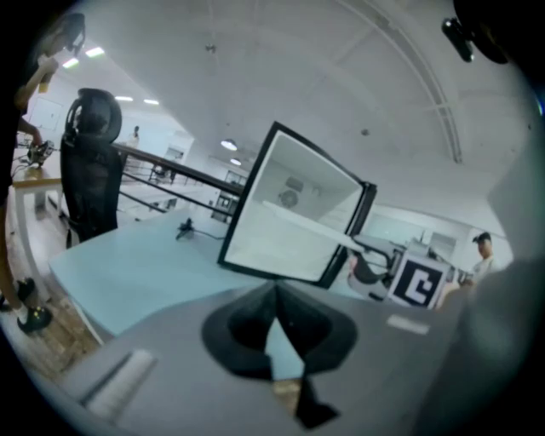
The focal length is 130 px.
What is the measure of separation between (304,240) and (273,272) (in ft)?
0.793

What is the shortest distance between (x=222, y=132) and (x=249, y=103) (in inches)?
63.76

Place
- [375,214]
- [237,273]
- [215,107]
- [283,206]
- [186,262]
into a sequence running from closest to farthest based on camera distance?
[186,262] < [237,273] < [283,206] < [215,107] < [375,214]

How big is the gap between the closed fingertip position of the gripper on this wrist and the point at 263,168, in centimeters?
28.5

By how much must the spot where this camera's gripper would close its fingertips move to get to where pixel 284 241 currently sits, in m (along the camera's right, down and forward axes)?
(0.047, 0.058, 0.492)

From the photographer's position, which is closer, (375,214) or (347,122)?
(347,122)

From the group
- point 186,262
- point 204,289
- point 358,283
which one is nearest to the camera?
point 358,283

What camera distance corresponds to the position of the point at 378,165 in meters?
2.326

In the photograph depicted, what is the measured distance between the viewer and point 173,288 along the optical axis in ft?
0.731

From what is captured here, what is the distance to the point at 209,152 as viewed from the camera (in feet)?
14.253

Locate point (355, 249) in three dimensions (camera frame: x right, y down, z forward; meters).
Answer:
(0.147, 0.057, 0.203)

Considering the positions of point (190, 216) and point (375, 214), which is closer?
point (190, 216)

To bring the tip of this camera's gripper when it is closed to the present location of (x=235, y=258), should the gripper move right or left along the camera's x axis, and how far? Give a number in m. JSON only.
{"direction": "left", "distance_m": 0.124}

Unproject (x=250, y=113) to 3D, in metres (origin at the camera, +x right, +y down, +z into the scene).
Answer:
(-0.497, -2.316, 2.351)

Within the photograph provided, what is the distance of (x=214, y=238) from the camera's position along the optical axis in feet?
1.823

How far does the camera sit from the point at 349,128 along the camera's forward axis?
72.68 inches

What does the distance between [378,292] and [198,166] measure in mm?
5341

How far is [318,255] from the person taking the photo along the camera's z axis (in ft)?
1.637

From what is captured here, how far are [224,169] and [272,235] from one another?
15.861 ft

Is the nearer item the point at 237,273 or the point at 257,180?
the point at 257,180

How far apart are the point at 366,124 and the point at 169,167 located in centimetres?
277.7

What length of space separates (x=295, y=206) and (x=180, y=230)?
1.644ft

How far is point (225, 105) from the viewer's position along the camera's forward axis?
217.7 cm

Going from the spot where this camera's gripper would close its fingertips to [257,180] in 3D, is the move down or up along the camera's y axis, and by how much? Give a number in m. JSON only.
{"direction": "up", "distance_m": 0.154}

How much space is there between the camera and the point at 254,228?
0.560m

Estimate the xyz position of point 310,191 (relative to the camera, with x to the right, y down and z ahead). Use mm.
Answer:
(175, -127, 584)

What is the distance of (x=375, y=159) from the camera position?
222.6 centimetres
